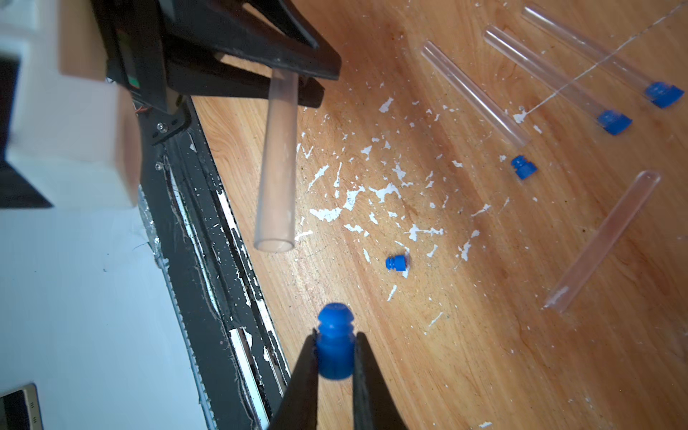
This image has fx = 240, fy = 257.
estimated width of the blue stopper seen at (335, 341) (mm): 14
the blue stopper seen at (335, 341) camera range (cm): 8.6
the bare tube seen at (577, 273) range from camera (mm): 233
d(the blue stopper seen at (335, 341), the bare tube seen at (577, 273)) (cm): 27.6
